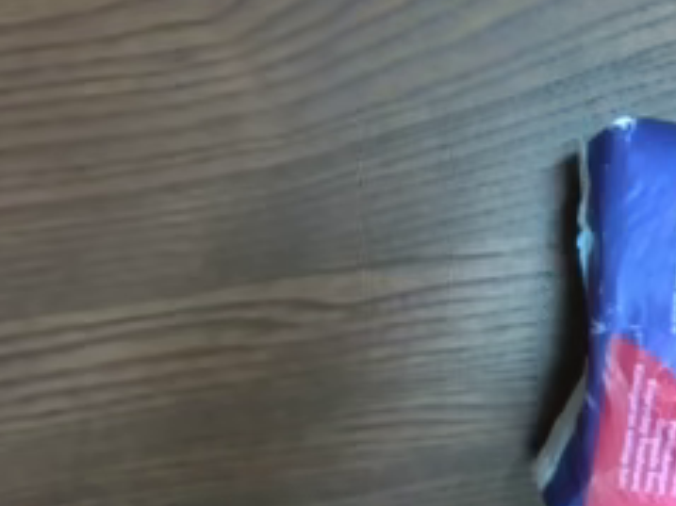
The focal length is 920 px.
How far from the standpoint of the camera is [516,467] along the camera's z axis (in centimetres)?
32.9

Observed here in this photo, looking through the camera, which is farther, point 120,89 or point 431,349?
point 120,89

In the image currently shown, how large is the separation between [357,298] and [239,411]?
58 millimetres

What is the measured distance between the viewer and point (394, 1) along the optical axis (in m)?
0.345

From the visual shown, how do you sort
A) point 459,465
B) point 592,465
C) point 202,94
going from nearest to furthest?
point 592,465 → point 459,465 → point 202,94

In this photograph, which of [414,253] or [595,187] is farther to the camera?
[414,253]

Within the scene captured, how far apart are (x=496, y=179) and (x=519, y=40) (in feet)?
0.174

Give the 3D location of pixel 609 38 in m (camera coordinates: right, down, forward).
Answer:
(0.101, -0.081, 0.333)

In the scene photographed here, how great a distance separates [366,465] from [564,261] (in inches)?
4.04

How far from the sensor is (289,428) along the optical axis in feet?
1.119

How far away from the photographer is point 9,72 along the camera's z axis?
36.3cm

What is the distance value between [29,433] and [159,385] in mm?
48

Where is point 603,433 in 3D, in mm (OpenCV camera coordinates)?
(80, 55, 269)

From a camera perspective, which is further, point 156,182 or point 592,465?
point 156,182

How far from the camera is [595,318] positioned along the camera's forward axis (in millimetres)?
277

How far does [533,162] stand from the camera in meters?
0.334

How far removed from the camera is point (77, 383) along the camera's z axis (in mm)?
353

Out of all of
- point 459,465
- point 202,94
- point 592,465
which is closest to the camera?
point 592,465

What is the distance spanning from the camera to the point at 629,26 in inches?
13.06

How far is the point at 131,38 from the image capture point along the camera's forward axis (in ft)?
1.174

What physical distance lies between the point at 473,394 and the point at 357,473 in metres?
0.050

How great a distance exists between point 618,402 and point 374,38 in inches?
6.40

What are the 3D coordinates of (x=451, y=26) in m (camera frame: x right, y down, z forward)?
(0.042, -0.084, 0.341)
